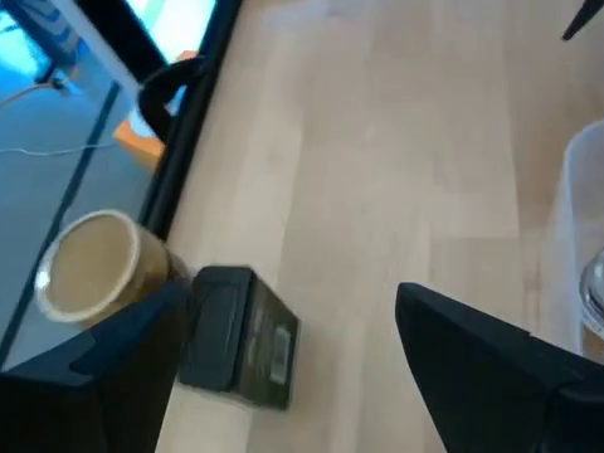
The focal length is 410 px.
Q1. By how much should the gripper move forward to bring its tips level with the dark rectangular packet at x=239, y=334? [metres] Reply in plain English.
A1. Along the gripper's pointing direction, the dark rectangular packet at x=239, y=334 lies ahead of the fingertips by 0.056 metres.

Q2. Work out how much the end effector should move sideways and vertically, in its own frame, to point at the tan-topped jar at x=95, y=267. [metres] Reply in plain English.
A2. Aligning the claw with the tan-topped jar at x=95, y=267 in gripper coordinates takes 0.080 metres left and 0.025 metres down.

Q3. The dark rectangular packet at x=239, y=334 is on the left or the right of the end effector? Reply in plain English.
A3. The dark rectangular packet at x=239, y=334 lies to the gripper's left.

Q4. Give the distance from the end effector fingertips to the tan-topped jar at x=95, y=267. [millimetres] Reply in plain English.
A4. The tan-topped jar at x=95, y=267 sits 112 millimetres from the gripper's fingertips.

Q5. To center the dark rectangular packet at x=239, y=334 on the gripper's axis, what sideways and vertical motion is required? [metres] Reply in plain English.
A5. The in-plane displacement from the gripper axis to the dark rectangular packet at x=239, y=334 amounts to 0.012 metres left and 0.048 metres down.

